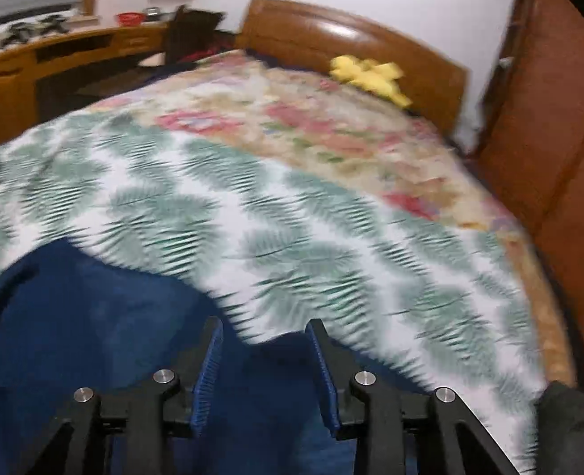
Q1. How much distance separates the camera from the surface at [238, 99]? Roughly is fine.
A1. Around 33in.

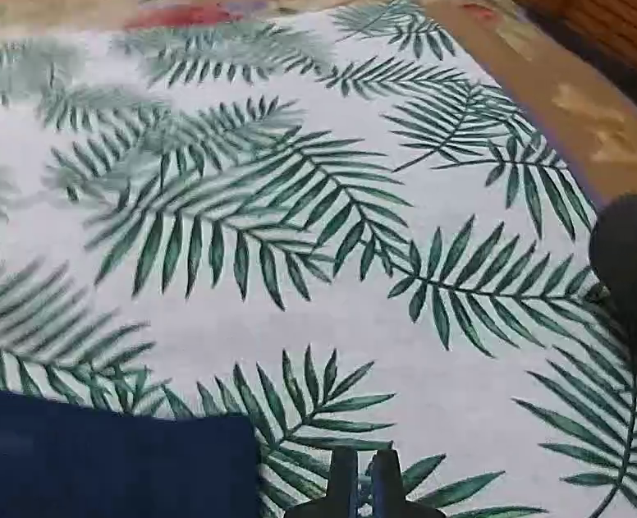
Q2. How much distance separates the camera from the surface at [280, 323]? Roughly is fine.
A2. Around 8in.

